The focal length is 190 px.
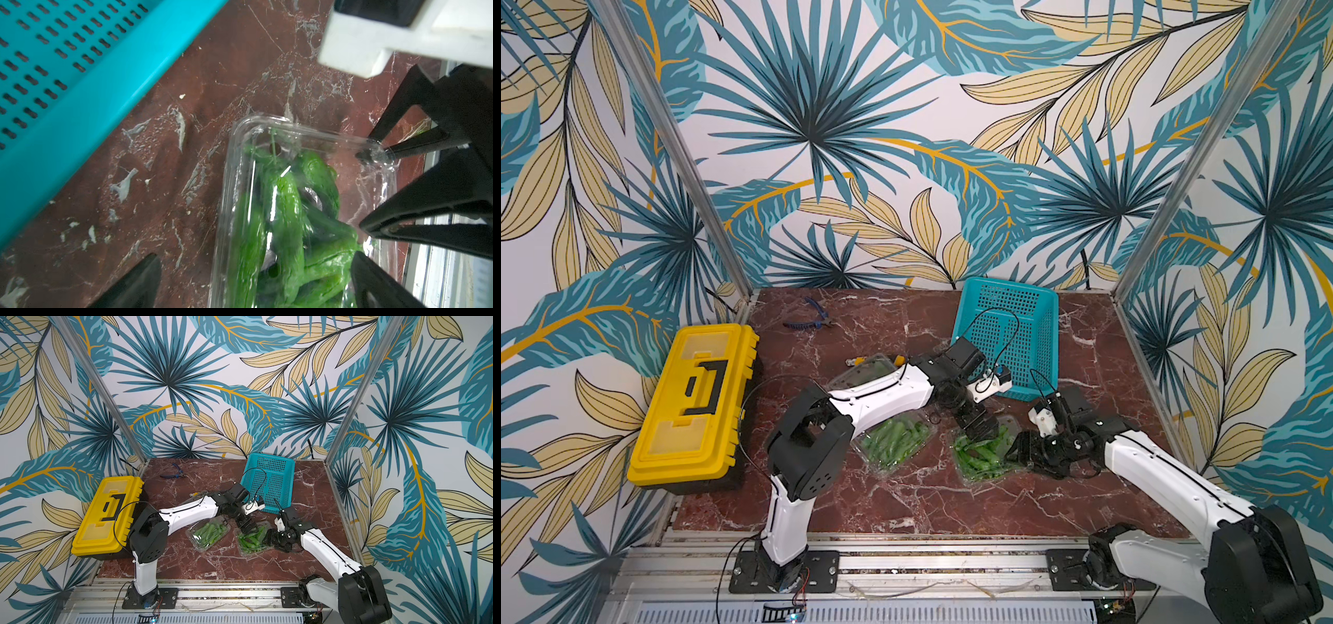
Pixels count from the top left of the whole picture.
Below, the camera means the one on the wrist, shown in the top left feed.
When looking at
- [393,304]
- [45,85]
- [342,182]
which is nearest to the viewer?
[393,304]

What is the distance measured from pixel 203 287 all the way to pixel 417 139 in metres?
0.21

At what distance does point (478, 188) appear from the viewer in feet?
0.23

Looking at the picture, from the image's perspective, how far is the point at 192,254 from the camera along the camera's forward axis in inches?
6.62

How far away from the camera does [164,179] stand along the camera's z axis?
0.553 feet

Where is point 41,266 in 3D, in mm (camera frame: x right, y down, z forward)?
(-144, 74, 145)

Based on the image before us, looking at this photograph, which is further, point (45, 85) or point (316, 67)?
point (316, 67)

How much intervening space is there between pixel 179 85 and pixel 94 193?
0.11 metres

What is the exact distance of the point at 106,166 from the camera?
15.9 cm

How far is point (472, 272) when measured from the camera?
0.24 m

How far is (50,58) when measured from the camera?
15.5 cm

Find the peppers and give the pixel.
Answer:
(289, 218)

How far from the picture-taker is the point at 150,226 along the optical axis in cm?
16.3

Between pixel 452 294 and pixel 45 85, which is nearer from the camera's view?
pixel 45 85

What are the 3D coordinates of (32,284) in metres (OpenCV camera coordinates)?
(-0.148, 0.084, 0.142)

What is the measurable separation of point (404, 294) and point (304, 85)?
0.19 m

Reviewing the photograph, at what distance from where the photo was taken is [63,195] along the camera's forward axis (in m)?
0.15

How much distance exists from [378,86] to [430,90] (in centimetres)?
13.2
